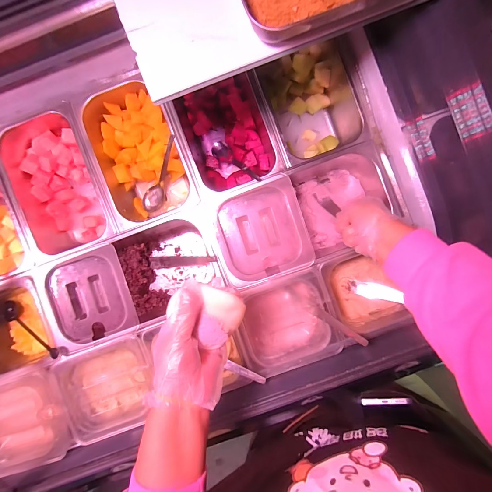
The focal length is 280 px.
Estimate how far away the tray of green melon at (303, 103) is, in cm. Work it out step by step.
Edges: (305, 46), (342, 150)
Real size across the view ~ 21.3 cm
Size in pixels = sqrt((342 - 305)**2 + (150 - 46)**2) = 110 px
Distance from the camera = focal length * real size / size in pixels = 280 * 21.3 / 110 = 54.2 cm
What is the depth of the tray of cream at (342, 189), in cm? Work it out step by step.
Edges: (315, 161), (344, 248)
Real size across the view ~ 17.6 cm
Size in pixels = sqrt((344 - 315)**2 + (248 - 161)**2) = 92 px
Distance from the camera = focal length * real size / size in pixels = 280 * 17.6 / 92 = 53.6 cm
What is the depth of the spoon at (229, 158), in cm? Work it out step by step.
Edges: (216, 141), (258, 181)
Real size across the view ~ 11.3 cm
Size in pixels = sqrt((258 - 216)**2 + (181 - 141)**2) = 58 px
Distance from the camera = focal length * real size / size in pixels = 280 * 11.3 / 58 = 54.6 cm
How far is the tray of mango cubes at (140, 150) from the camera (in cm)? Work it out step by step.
Edges: (114, 87), (164, 213)
Real size across the view ~ 27.2 cm
Size in pixels = sqrt((164 - 114)**2 + (213 - 87)**2) = 136 px
Distance from the camera = focal length * real size / size in pixels = 280 * 27.2 / 136 = 56.0 cm
